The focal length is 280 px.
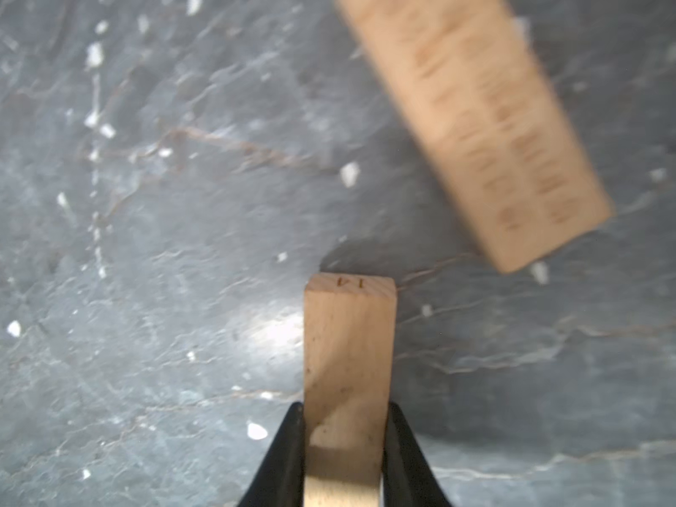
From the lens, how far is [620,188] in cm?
6.9

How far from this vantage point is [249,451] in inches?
4.53

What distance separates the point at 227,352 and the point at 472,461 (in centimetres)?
9.3

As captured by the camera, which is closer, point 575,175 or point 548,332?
point 575,175

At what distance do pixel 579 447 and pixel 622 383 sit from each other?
24 mm

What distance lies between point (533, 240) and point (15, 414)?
8.84 inches

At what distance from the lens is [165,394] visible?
0.383 ft

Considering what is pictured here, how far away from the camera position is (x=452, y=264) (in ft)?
0.269

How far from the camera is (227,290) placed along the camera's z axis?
0.099 metres

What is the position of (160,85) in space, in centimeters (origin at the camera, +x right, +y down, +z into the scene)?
(-5.3, -4.7, 8.7)

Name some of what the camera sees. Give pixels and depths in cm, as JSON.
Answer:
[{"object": "tan wooden block", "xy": [349, 351], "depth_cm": 7.8}]

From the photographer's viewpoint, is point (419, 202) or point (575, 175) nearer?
point (575, 175)

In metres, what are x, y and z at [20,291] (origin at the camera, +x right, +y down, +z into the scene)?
(-0.129, 0.014, 0.119)

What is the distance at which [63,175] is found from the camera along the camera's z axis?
0.102 metres

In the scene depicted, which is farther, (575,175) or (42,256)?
(42,256)

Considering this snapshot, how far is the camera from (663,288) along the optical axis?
0.238 ft

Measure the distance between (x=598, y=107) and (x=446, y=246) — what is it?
0.046 m

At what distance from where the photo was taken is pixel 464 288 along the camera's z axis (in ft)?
0.271
